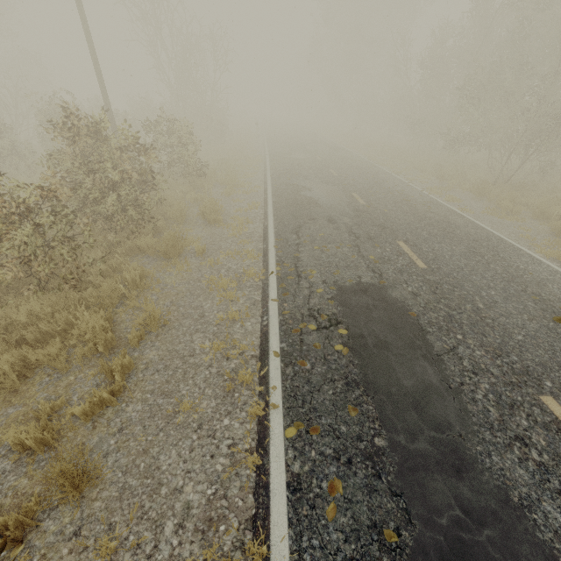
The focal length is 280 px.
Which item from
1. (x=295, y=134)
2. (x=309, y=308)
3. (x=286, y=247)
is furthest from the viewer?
(x=295, y=134)

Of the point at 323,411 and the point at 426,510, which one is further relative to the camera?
the point at 323,411

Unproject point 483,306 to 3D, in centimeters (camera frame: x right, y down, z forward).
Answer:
(397, 51, 549)

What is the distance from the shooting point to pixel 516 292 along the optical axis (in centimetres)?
597

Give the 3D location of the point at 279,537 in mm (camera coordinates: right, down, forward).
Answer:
(-12, 2393, 2609)

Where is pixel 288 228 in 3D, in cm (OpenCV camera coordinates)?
(26, -165, 889)

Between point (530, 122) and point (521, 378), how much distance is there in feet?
48.0

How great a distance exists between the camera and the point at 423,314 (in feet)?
17.2

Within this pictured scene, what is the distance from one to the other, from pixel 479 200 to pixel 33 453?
1629 cm

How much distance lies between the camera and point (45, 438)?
3332 mm

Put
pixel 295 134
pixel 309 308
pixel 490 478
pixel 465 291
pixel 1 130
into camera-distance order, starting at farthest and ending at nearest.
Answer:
pixel 295 134 > pixel 1 130 > pixel 465 291 > pixel 309 308 > pixel 490 478

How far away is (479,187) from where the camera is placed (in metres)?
13.1

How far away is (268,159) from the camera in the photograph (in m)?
19.6

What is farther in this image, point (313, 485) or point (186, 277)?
point (186, 277)

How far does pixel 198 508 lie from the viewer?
2.91 m

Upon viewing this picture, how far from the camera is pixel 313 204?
10.8 m

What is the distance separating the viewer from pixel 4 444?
3428 mm

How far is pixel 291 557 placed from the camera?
98.1 inches

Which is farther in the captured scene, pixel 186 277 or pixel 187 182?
pixel 187 182

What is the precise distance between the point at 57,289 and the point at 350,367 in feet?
19.9

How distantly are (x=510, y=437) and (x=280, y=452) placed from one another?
2736 millimetres
